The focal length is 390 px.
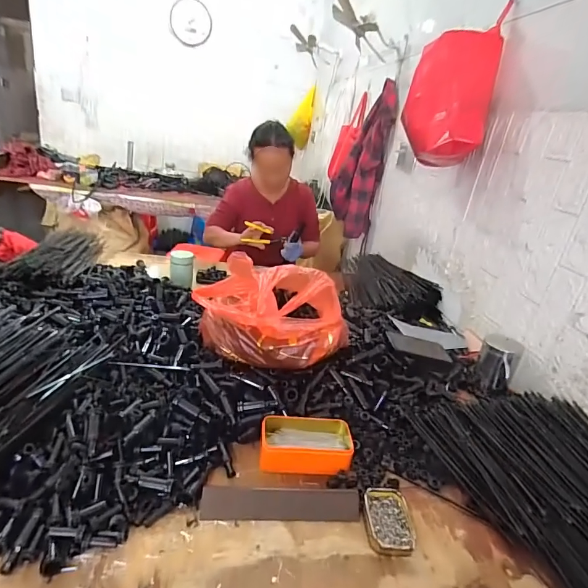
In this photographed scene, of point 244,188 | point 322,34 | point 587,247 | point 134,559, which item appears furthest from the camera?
point 322,34

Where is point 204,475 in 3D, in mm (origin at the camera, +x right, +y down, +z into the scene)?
(-128, 259, 559)

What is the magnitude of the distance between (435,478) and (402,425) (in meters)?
0.101

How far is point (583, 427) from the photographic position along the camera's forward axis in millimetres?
682

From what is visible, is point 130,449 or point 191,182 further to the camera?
point 191,182

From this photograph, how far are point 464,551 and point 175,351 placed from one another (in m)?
0.551

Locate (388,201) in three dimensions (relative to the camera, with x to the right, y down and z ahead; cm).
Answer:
(37.3, -36.6, 154.0)

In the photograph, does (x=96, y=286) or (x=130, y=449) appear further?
(x=96, y=286)

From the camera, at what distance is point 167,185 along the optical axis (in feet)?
7.667

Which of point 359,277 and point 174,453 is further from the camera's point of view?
point 359,277

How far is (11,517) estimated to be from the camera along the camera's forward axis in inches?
18.39

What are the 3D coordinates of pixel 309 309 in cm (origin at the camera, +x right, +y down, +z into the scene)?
(3.1, 3.1, 81.4)

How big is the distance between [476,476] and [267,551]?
1.108 feet

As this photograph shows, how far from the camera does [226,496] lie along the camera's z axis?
0.542 meters

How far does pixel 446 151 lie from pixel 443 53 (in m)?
0.244

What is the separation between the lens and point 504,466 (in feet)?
2.013

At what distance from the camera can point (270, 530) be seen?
0.514m

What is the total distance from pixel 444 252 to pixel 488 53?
515 millimetres

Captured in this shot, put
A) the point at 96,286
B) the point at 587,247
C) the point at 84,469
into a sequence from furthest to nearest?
the point at 96,286 → the point at 587,247 → the point at 84,469

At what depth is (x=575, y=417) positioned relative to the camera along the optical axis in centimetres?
70.2

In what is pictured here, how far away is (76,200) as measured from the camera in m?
2.057

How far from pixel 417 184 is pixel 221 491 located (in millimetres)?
1137

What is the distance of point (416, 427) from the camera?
0.693 m
